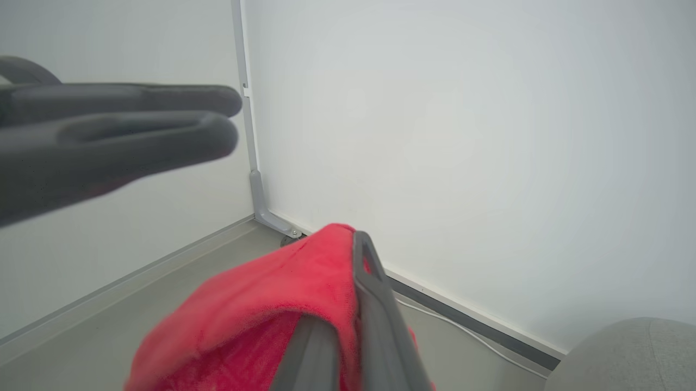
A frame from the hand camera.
The camera sees the point at x=136, y=299 at a depth of 73.7 cm.
The camera is separated from the point at x=573, y=358 by 46.4 cm.
The range from the camera to the point at x=302, y=115 is 76.6 cm.
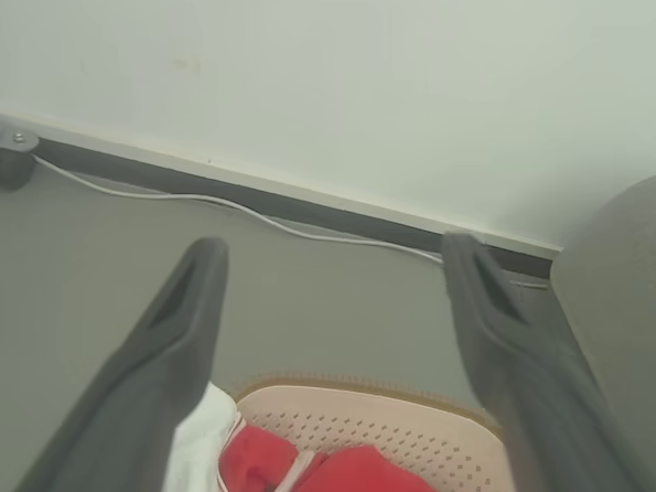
The camera sees the basket at x=411, y=425 at a depth of 53.4 cm.
The camera is separated from the point at x=158, y=63 by 70.5 cm.
The range from the camera to the point at x=390, y=320 is 80.0 cm.
